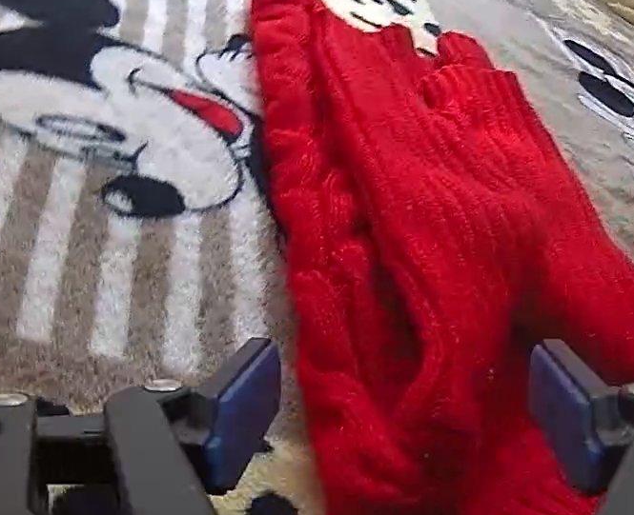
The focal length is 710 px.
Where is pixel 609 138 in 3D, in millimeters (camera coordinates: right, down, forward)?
(242, -97, 548)

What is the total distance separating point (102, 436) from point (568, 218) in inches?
10.54

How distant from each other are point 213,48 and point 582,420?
1.039 feet

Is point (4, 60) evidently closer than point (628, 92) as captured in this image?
Yes

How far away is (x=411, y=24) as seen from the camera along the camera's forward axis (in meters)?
0.53

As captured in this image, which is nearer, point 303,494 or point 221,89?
point 303,494

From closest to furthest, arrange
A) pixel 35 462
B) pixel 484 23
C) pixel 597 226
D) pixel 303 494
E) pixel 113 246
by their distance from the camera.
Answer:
pixel 35 462, pixel 303 494, pixel 113 246, pixel 597 226, pixel 484 23

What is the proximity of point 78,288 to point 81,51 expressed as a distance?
0.476 ft

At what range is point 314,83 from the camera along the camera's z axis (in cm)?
33.2

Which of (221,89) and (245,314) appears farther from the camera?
(221,89)

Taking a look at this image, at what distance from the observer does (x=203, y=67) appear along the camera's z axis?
351 millimetres

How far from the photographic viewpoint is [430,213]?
0.26 m

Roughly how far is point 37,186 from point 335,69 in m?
0.15

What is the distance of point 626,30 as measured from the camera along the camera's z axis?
36.70 inches

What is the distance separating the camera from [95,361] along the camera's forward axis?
0.667 ft

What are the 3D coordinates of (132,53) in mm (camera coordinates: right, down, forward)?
(-92, -97, 330)

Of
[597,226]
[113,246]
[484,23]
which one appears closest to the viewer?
[113,246]

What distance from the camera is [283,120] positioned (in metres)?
0.31

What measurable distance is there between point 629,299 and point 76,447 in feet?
0.82

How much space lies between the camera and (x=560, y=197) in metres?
0.33

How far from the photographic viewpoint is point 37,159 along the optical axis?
9.87 inches

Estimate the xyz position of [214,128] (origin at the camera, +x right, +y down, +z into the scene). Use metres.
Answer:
(-0.046, -0.057, 0.313)

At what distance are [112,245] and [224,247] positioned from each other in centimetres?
4.3
